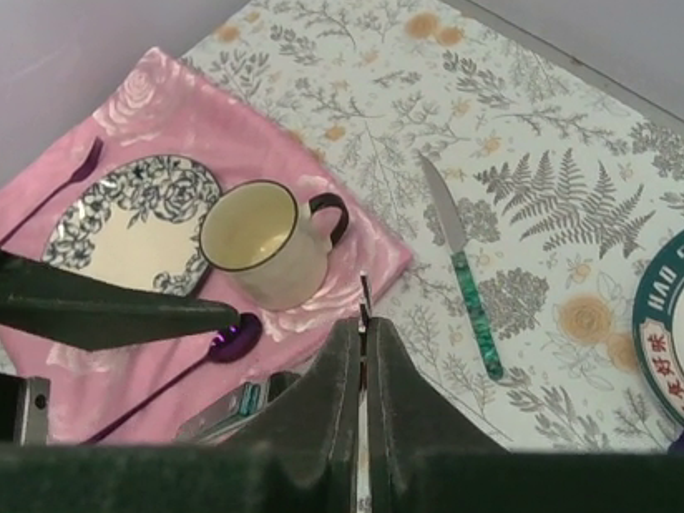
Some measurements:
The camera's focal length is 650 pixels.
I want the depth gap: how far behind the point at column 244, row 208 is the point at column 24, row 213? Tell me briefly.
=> It's 21.9 cm deeper.
